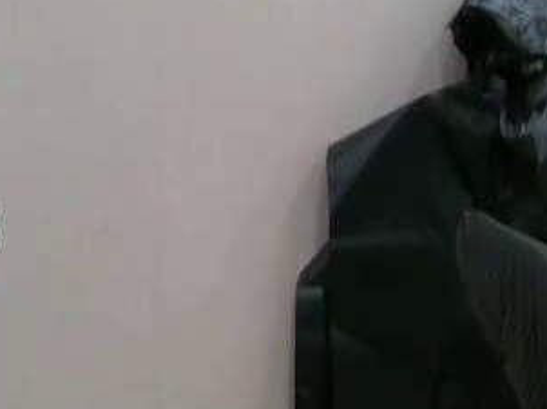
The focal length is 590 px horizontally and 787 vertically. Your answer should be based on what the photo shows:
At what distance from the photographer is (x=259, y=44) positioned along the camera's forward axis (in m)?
0.447

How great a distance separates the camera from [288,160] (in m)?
0.460

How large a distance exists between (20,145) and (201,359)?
18.3cm

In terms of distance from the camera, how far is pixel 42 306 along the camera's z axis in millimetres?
420

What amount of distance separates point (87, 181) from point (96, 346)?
95 millimetres

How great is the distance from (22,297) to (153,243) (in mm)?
102

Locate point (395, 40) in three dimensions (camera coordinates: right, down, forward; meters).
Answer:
(0.091, -0.094, 0.473)

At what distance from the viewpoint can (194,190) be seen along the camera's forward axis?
0.443 metres

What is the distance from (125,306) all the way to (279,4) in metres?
0.206

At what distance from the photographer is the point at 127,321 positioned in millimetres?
437

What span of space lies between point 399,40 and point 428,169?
7.8cm

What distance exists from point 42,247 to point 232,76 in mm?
171

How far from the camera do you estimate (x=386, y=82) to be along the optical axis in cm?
47.4

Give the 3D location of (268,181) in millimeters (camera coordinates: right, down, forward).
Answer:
(-5, -13, 457)

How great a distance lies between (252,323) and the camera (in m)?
0.463

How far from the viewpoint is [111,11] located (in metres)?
0.416

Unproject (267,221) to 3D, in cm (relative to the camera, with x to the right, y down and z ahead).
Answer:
(-0.6, 1.0, 45.9)

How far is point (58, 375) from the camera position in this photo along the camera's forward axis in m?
0.427
